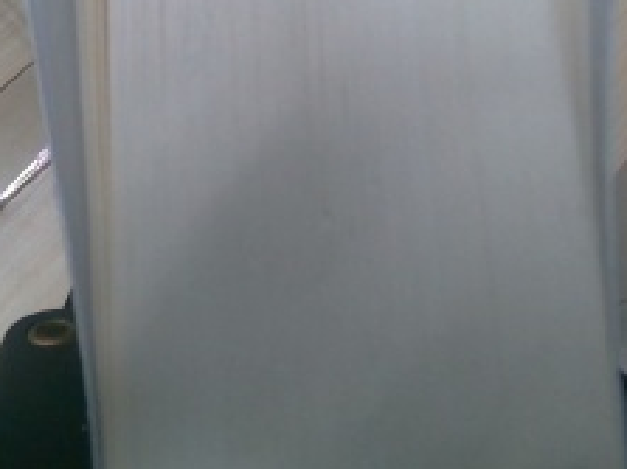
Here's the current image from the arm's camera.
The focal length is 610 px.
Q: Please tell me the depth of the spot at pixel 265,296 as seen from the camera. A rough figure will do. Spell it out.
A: sixty-one millimetres
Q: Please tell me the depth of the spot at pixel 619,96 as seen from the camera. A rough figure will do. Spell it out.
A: three hundred eighty-one millimetres
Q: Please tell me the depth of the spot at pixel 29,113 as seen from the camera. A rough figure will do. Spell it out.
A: two hundred ninety millimetres
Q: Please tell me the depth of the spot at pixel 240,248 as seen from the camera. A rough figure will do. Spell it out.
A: sixty millimetres
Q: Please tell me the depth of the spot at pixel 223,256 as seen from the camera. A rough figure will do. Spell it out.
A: sixty millimetres
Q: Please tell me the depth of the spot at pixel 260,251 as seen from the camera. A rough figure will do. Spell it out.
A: sixty-one millimetres
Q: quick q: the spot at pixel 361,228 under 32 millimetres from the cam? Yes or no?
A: no
